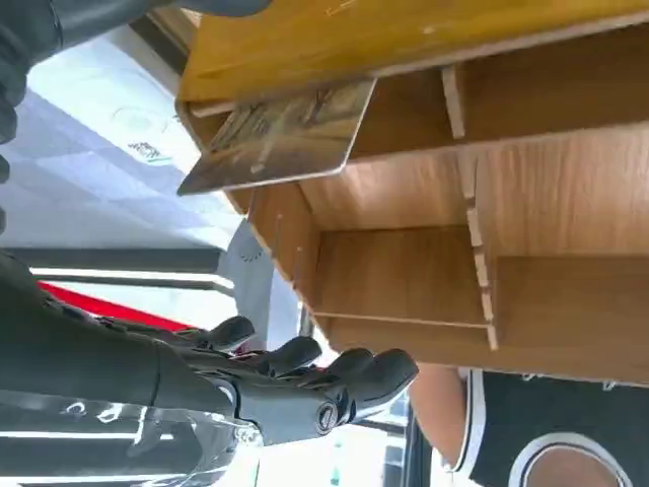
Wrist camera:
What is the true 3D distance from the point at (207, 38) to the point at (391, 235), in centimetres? 14 cm
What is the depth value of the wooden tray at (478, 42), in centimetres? 12 cm
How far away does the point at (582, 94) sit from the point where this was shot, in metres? 0.14 m
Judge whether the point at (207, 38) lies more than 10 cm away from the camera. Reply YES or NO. YES
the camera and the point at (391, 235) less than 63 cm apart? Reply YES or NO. YES
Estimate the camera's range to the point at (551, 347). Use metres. 0.22 m
